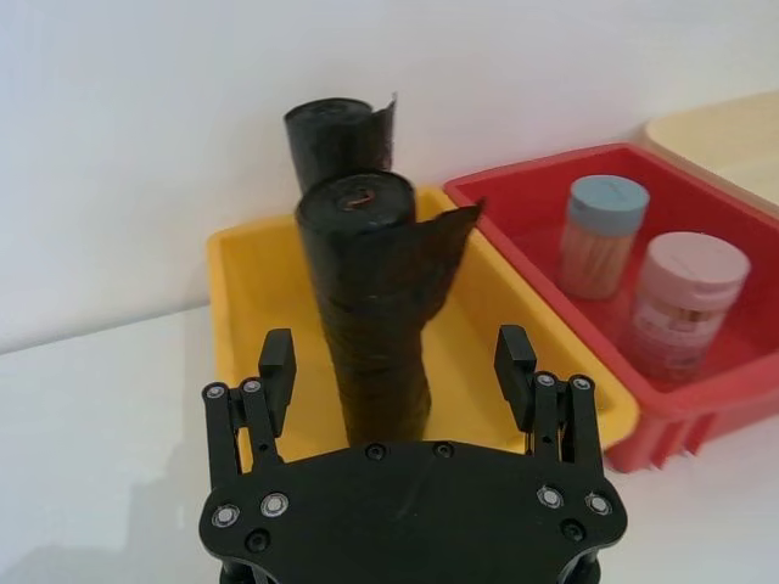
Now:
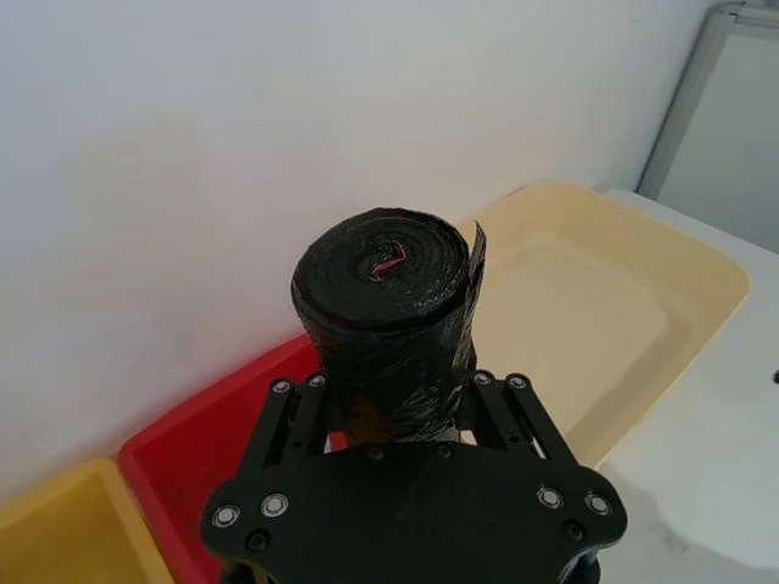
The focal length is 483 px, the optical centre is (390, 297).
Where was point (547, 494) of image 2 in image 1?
on the gripper
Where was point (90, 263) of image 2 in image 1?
out of view
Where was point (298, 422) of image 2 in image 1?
on the gripper
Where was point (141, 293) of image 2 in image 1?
[501, 40]
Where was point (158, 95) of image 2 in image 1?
out of view
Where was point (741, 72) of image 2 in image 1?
out of view
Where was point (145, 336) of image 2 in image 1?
[488, 87]
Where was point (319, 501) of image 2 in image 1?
on the gripper
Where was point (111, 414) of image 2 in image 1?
[439, 159]
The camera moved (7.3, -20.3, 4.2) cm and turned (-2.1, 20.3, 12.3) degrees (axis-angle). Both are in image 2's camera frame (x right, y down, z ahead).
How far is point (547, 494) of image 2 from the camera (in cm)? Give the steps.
Match in image 1: it moves with the camera, so can't triangulate
Depth ≈ 10.2 cm
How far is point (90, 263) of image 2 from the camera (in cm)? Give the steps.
Match in image 1: out of view, so can't triangulate
Depth ≈ 27.5 cm
